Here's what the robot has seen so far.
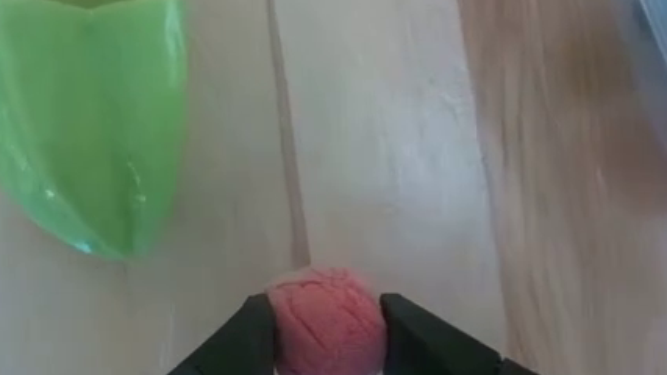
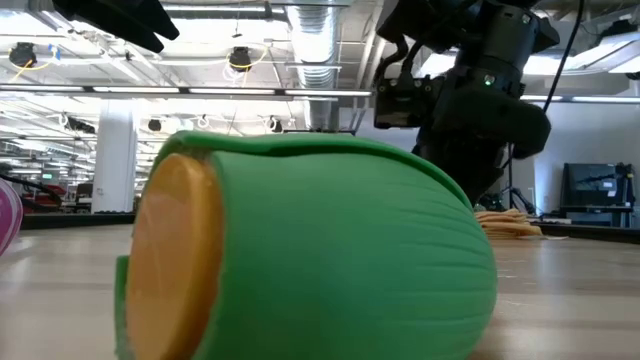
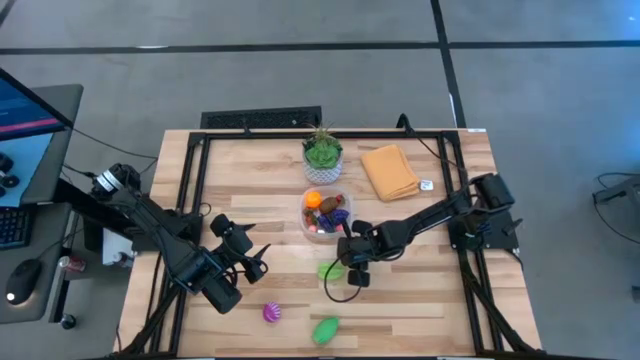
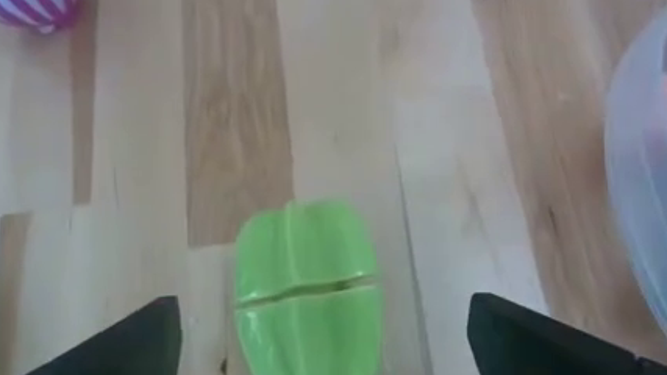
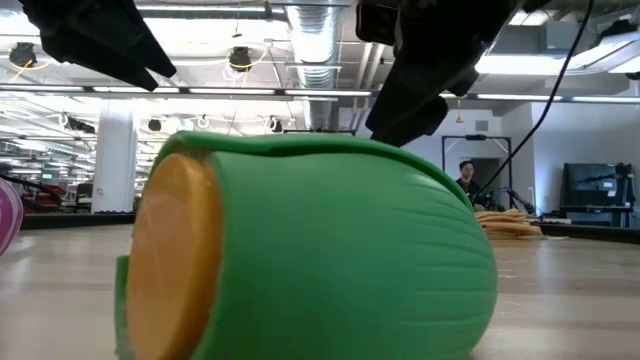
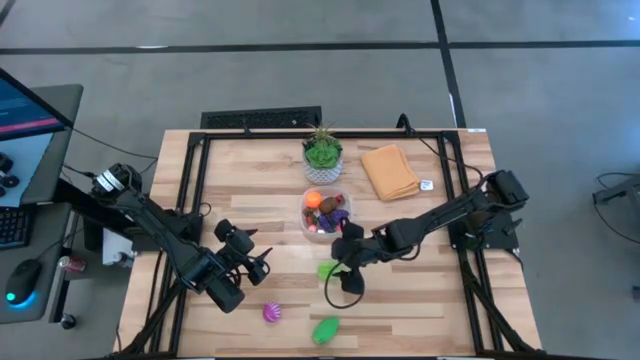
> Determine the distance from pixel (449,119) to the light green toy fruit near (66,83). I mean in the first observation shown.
8.4 cm
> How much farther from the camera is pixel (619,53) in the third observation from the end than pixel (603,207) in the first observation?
10.1 cm
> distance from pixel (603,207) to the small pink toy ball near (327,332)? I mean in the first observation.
7.6 cm
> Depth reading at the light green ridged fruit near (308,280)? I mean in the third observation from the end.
15.8 cm
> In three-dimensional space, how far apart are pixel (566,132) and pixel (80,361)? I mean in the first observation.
12.8 cm
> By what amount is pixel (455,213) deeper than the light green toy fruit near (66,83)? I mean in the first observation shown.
4.3 cm
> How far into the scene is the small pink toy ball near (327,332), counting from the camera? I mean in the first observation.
9.3 cm
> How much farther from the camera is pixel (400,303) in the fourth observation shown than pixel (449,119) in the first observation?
6.7 cm
